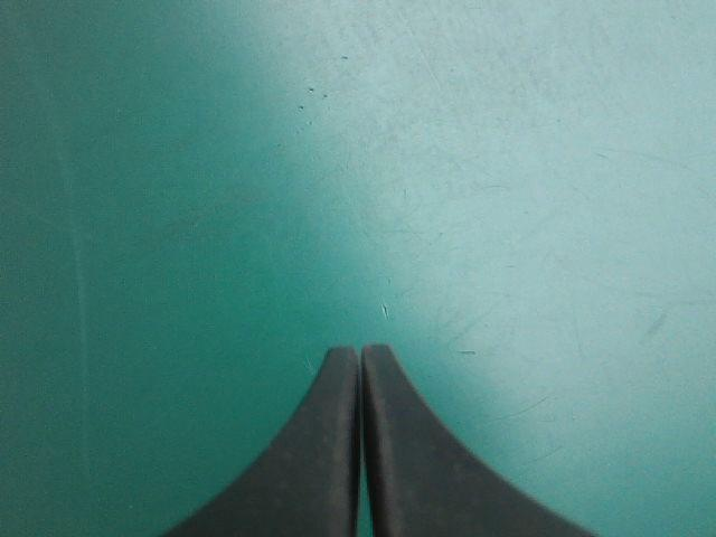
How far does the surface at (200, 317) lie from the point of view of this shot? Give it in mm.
About 337 mm.
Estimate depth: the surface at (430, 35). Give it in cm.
About 35.2 cm.
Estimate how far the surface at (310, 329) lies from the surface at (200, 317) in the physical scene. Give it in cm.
About 6.9 cm.
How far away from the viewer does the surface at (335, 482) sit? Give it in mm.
About 70 mm.
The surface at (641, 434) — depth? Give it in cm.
About 28.8 cm.
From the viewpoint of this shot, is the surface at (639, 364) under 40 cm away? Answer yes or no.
Yes.
